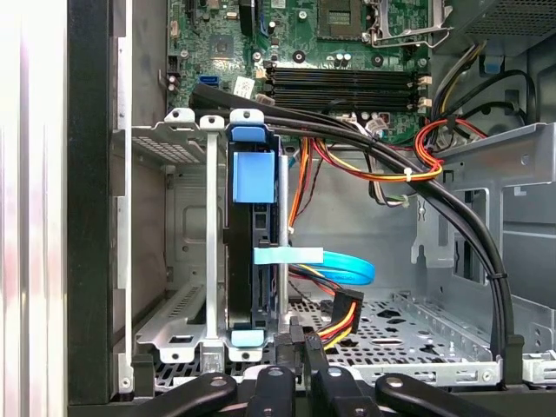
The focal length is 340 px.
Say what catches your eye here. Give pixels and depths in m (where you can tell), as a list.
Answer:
- flat blue data cable [326,261]
- drive cage [187,140]: 0.210 m

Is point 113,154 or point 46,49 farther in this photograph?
point 46,49

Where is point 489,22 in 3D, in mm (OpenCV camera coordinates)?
(174, -156, 279)

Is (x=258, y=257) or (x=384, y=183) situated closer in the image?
(x=258, y=257)

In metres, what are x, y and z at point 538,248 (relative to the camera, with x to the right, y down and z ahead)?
(0.195, 0.028, 0.255)

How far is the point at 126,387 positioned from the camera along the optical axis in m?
0.16

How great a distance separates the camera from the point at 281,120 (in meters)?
0.25

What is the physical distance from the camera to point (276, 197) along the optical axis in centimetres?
18.8

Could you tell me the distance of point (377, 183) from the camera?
27.7cm

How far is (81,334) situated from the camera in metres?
0.16

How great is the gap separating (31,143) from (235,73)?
0.21 metres

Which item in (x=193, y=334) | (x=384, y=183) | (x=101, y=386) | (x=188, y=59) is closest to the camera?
(x=101, y=386)

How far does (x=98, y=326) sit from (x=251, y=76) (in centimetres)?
24.5

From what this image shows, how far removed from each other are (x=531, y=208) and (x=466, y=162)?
0.06 meters

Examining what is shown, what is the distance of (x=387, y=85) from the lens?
12.54 inches

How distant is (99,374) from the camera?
15.8cm

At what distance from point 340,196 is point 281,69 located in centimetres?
13.2

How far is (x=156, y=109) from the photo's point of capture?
0.29 metres
